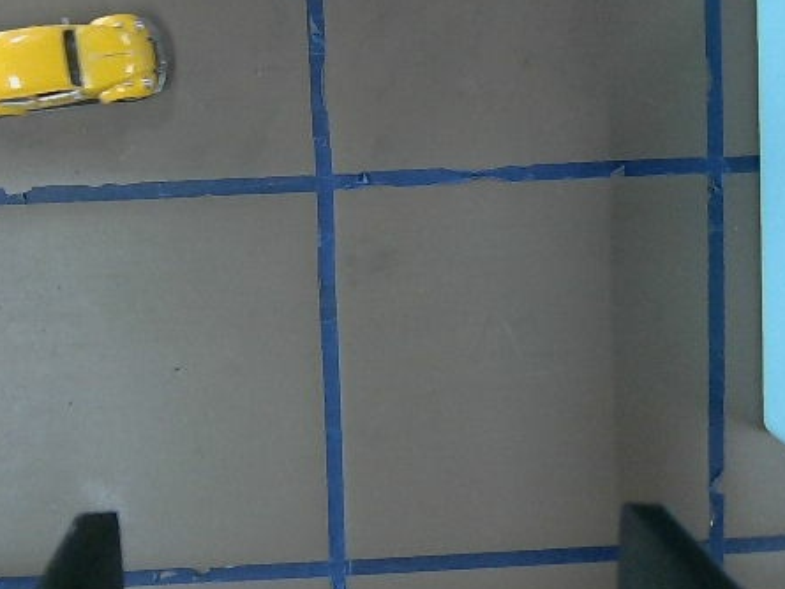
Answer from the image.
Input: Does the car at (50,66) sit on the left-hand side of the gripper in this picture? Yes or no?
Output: yes
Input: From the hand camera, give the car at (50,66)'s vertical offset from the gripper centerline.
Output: 12.4 cm up
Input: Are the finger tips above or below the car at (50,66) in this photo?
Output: below
